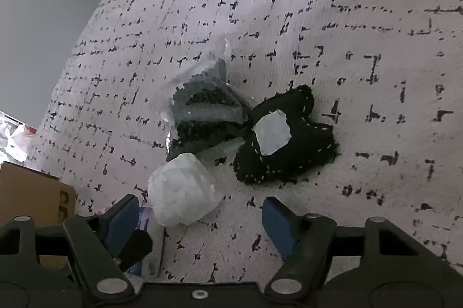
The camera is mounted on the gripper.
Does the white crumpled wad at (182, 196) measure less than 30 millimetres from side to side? no
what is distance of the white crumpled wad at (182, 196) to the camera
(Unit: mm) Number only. 179
